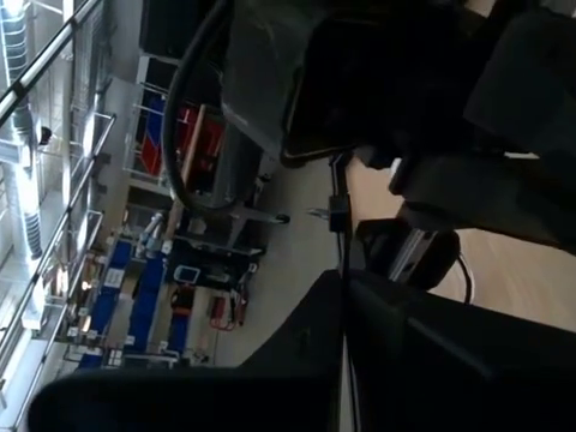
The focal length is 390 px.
(1) For the log: distance between pixel [198, 22] and pixel [107, 310] in meters?
Solution: Approx. 4.75 metres.
(2) Which lies at the greater depth: pixel [402, 190] or pixel [142, 291]?
Solution: Pixel [142, 291].
(3) Does pixel [168, 334] appear closer to the camera than pixel [346, 172] in this picture?
Solution: No.
(4) What is the Euclidean distance between pixel [402, 190] and pixel [246, 319] in meters?
Solution: Approx. 3.95 metres.
(5) Is the distance from the camera to pixel [107, 310] smaller than the distance from the camera to pixel [198, 22]?
Solution: No.
